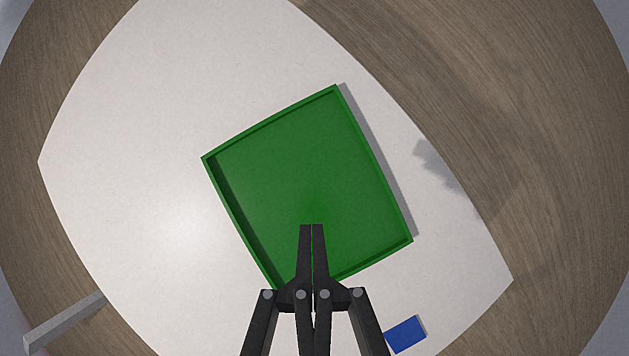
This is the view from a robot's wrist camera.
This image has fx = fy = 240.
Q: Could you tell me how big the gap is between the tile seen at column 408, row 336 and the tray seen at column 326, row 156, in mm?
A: 123 millimeters
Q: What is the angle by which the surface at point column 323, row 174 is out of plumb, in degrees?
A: 90 degrees
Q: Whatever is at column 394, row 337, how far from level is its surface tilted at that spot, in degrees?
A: 0 degrees
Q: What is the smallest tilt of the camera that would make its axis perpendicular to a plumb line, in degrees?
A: 87 degrees
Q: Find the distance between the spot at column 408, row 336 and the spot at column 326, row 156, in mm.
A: 298 millimeters
